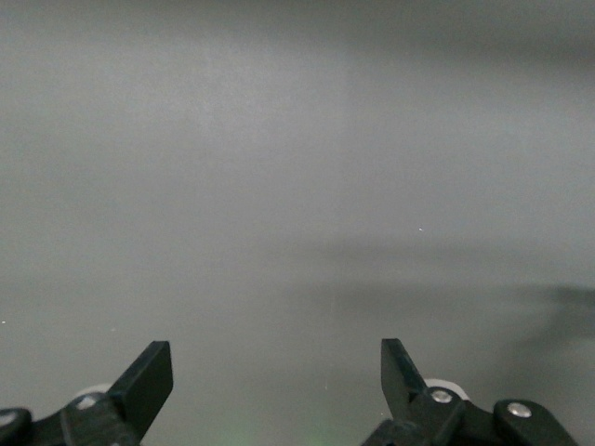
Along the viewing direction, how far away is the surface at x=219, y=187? It's roughly 0.574 m from the lens.
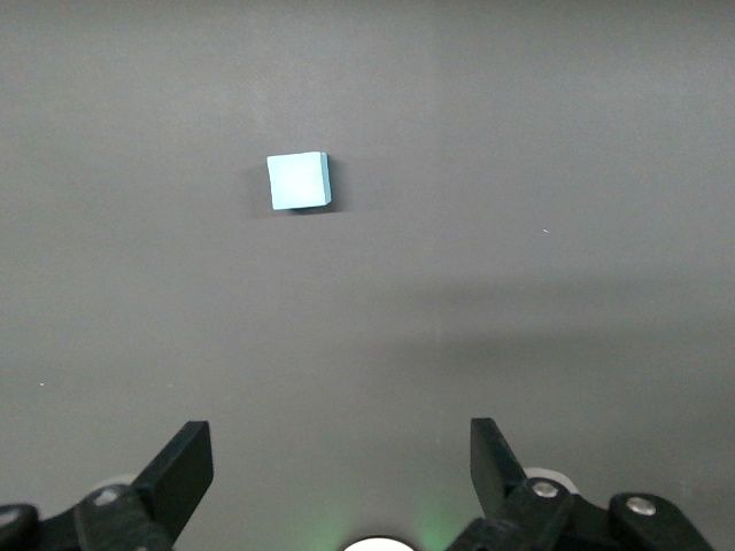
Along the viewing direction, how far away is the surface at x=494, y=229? It's roughly 0.564 m from the lens.
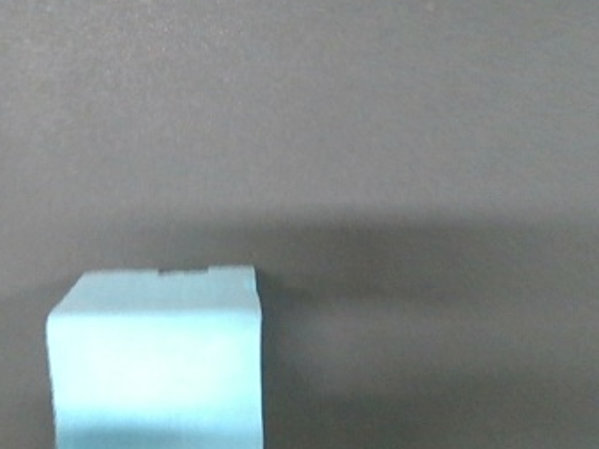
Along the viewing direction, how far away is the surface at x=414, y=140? It's roughly 0.242 m from the lens.
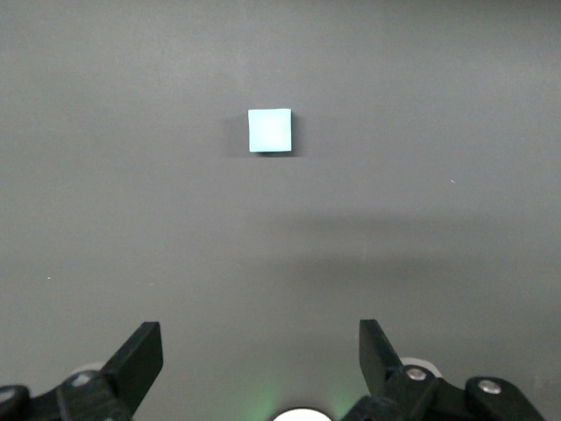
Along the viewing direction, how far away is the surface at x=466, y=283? It's roughly 0.603 m from the lens.
